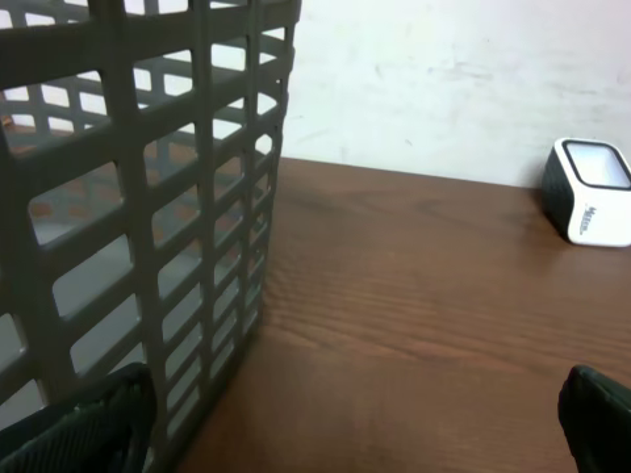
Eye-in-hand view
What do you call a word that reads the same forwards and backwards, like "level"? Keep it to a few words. A palindrome
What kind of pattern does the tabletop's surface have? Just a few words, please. Brown wood grain
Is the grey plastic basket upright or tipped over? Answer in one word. Upright
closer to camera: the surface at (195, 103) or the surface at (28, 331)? The surface at (28, 331)
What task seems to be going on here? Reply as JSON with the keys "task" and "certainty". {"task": "possibly reaching toward items on a checkout-like table, though nothing is visibly held", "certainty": "low"}
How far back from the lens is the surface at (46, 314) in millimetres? 112 mm
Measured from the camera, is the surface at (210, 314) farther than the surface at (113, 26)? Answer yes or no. Yes
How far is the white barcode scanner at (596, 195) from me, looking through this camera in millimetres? 428 mm
